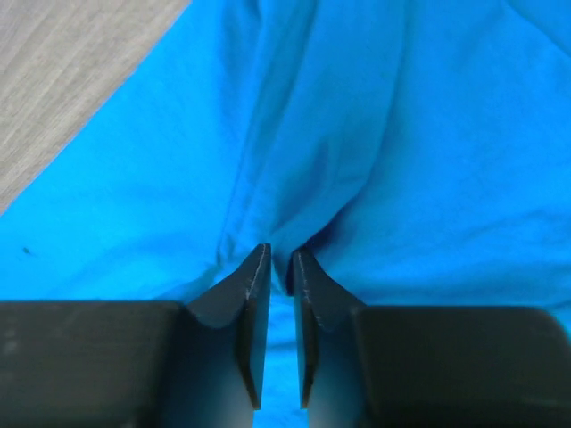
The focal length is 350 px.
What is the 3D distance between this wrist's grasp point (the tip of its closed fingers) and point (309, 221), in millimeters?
21

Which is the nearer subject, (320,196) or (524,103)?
(524,103)

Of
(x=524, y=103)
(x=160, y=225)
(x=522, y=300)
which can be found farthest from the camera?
(x=160, y=225)

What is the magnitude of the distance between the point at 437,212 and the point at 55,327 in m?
0.138

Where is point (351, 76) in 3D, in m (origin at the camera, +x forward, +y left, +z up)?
(0.134, -0.025, 0.053)

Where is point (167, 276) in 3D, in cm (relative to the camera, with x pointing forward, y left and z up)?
(20.5, 7.0, -3.7)

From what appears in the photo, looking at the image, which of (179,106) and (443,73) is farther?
(179,106)

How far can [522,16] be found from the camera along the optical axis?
0.112 m

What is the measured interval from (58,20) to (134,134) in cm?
7.2

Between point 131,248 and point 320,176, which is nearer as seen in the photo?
point 320,176

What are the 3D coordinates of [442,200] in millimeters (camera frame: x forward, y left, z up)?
(140, -63, 5)

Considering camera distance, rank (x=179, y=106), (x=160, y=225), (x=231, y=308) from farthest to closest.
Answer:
(x=160, y=225) → (x=179, y=106) → (x=231, y=308)

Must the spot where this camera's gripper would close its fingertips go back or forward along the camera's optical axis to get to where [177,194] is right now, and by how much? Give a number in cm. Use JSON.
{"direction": "forward", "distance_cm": 3.7}

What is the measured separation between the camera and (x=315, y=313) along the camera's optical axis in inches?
3.03

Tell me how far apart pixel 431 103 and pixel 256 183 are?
0.081 m

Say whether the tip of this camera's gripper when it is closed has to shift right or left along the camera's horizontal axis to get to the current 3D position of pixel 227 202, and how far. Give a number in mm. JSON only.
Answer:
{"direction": "left", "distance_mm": 27}

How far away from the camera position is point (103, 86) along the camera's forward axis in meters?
0.187

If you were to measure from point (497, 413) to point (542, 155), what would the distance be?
4.90 inches

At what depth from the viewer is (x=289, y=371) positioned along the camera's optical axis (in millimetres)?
196

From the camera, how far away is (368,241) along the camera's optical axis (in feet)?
0.508

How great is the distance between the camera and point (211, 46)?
15.0cm

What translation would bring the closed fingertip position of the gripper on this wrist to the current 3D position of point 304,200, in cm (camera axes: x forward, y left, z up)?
(0.9, -1.1, 2.4)

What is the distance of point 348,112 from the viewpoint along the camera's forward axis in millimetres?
140

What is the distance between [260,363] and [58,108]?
7.51 inches

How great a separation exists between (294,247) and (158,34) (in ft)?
0.394

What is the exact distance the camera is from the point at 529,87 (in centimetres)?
11.7

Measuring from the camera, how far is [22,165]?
0.232 metres
